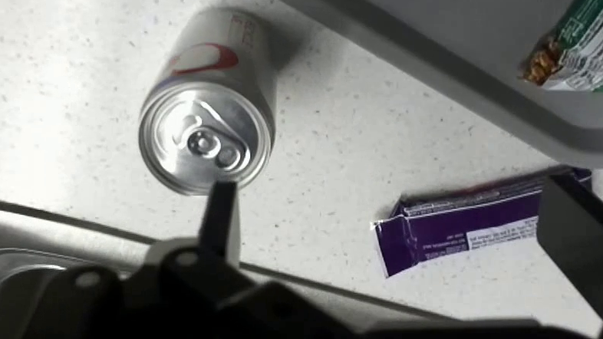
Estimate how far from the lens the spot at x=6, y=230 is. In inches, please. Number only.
14.6
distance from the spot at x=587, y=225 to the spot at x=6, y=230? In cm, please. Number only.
35.5
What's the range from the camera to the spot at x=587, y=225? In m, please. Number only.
0.135
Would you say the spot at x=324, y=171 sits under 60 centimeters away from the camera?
yes
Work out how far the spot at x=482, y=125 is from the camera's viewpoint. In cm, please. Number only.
34.3
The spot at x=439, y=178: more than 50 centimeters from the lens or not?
no
